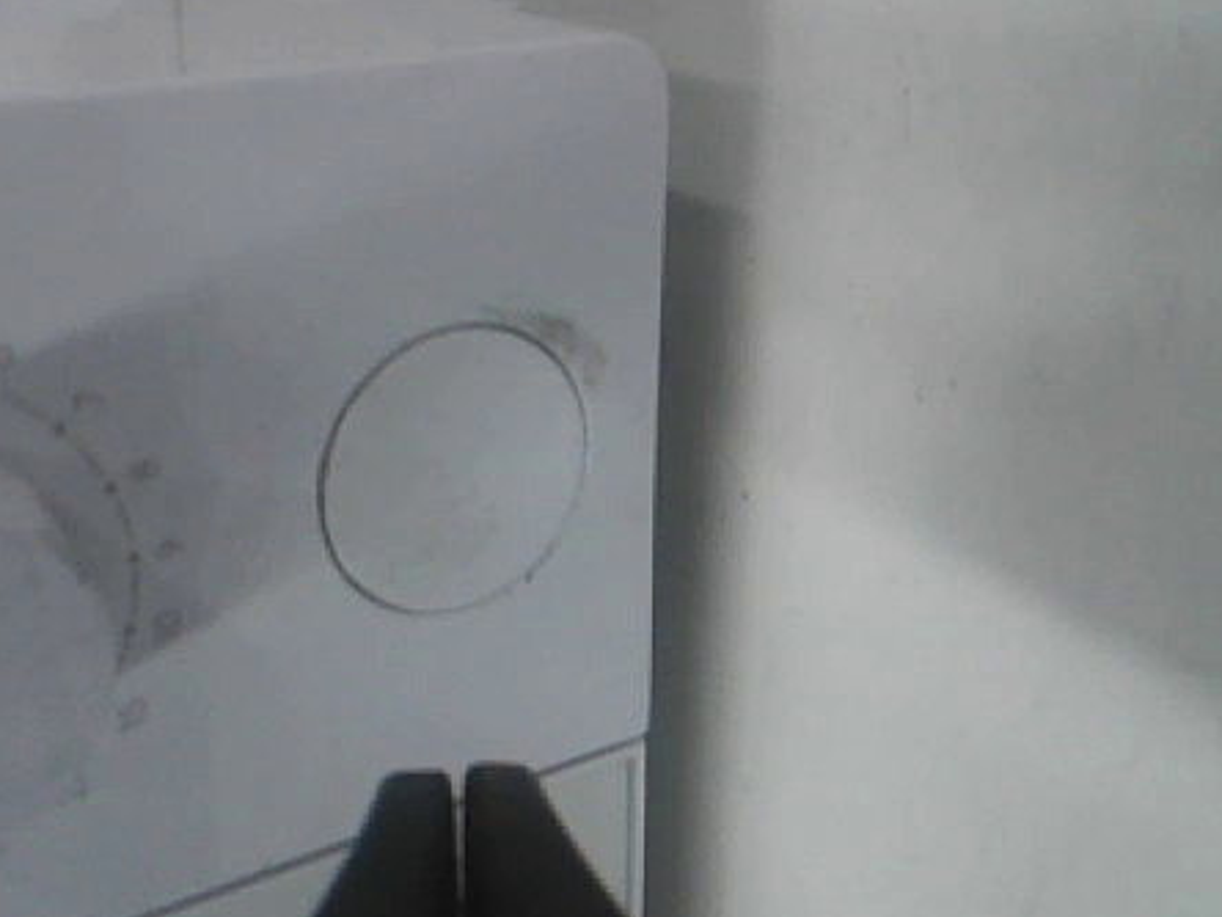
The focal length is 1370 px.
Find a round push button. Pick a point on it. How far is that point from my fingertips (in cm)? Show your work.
Where the fingertips would meet: at (434, 870), depth ≈ 12.0 cm
Round push button: at (455, 466), depth ≈ 15.5 cm
Ahead = object depth - fingertip depth = 15.5 - 12.0 = 3.5 cm
Right of the fingertips ≈ 0.2 cm
Down from the fingertips ≈ -3.6 cm
Distance = √(ahead² + right² + down²) = √(3.5² + 0.2² + (-3.6)²) = 5.0 cm
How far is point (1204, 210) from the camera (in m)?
0.111
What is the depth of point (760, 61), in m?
0.157
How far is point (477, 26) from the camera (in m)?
0.157
